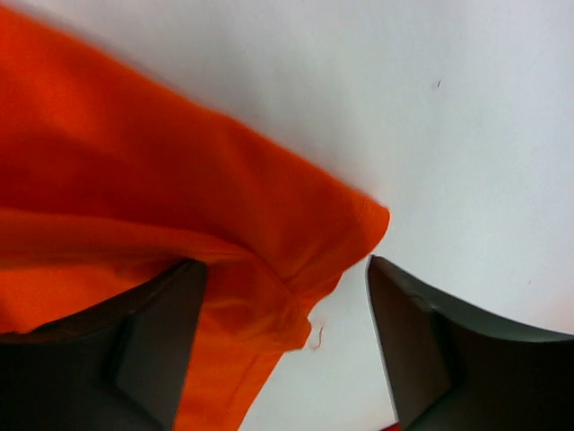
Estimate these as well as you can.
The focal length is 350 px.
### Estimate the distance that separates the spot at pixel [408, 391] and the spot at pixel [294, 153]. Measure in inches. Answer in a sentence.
Going straight from the spot at pixel [408, 391] to the spot at pixel [294, 153] covers 4 inches.

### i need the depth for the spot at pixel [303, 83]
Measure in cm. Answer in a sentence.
The z-distance from the camera to the spot at pixel [303, 83] is 13 centimeters.

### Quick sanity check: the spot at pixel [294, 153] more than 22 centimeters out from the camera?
no

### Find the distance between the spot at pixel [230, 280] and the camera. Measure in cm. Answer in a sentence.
Relative to the camera, the spot at pixel [230, 280] sits at a depth of 16 centimeters.

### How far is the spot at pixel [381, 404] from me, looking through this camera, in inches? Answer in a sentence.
Looking through the camera, the spot at pixel [381, 404] is about 12 inches away.

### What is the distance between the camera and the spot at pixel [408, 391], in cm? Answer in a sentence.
From where the picture was taken, the spot at pixel [408, 391] is about 10 centimeters away.

